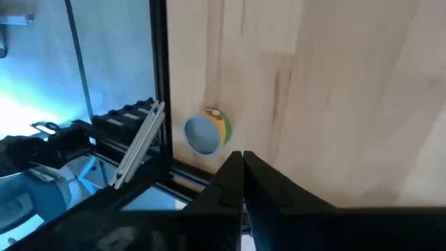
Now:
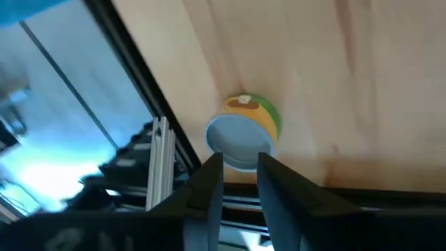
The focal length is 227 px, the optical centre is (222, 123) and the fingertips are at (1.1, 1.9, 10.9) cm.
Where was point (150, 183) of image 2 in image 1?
[132, 145]
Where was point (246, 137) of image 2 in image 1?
[207, 134]
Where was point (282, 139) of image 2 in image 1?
[227, 145]
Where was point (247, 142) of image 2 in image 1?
[207, 137]
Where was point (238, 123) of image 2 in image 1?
[207, 124]
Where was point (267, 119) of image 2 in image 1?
[223, 129]
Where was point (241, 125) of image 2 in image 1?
[207, 126]
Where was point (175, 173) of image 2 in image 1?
[151, 144]
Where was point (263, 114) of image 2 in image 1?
[222, 125]
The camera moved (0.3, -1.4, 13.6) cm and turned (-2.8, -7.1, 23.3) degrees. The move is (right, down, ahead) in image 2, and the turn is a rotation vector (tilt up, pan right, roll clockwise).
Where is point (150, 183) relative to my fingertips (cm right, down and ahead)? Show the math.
Match in image 1: (132, 145)
Lens distortion: small
Without the rotation = (132, 145) rotated by (2.8, 7.1, -23.3) degrees = (176, 160)
Shift in x = 176 - 150 = 26 px
Pixels from centre = 176 - 222 = -46 px
Depth = (focal length * move right - pixels from centre * move ahead) / shift = (227 * 0.3 - (-46) * 13.6) / 26 = (68.1 - (-625.6)) / 26 = 693.7 / 26 = 26.7 cm
Right of the camera = (x - centre x) * depth / focal length = (150 - 222) * 26.7 / 227 = -8.5 cm
Down from the camera = (y - centre y) * depth / focal length = (183 - 123) * 26.7 / 227 = 7.1 cm
Offset = (right, down, depth) - fingertips = (-8.5, 7.1, 26.7) - (1.1, 1.9, 10.9) = (-9.6, 5.2, 15.8) cm
Between the fingers? no
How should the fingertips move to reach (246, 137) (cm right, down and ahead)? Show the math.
Match in image 1: (207, 134)
Lens distortion: small, but there's too little parallax to triangulate reliably
Estimated depth ≈ 20.2 cm
Right of the camera = (x - centre x) * depth / focal length = (246 - 222) * 20.2 / 227 = 2.1 cm
Down from the camera = (y - centre y) * depth / focal length = (137 - 123) * 20.2 / 227 = 1.2 cm
Offset = (right, down, depth) - fingertips = (2.1, 1.2, 20.2) - (1.1, 1.9, 10.9) = (1.0, -0.7, 9.3) cm
Between the fingers? no
